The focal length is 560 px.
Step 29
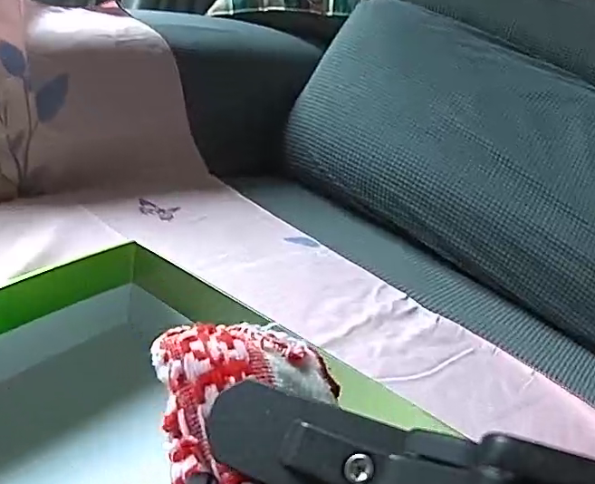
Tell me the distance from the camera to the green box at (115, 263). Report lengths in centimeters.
37.3
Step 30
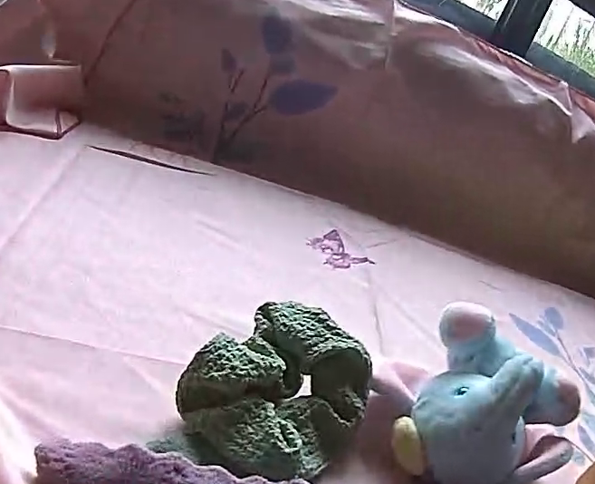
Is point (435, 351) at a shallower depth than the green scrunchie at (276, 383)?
No
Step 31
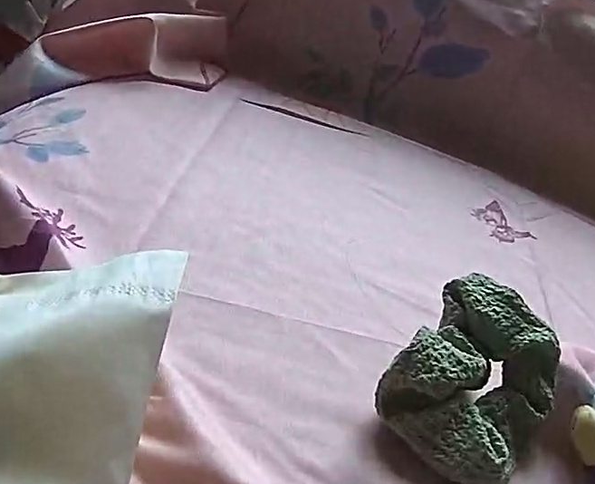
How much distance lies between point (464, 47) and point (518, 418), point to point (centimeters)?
38.6
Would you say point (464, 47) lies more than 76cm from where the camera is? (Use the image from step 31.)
No
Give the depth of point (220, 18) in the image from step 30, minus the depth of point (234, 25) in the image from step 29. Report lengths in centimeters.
-36.6
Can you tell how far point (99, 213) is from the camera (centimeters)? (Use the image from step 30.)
37.1
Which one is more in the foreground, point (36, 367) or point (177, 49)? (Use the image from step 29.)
point (36, 367)
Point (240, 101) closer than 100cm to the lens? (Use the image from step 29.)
Yes
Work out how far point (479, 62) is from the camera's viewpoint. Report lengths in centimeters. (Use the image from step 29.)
78.0
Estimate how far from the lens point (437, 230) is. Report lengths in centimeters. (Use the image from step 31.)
37.5
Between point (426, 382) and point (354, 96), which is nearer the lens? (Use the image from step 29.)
point (426, 382)
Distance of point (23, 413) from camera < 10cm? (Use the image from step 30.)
No
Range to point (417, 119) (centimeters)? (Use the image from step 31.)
53.8
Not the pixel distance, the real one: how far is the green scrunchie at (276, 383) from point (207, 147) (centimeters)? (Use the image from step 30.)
35.6
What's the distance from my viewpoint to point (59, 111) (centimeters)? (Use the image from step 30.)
48.4
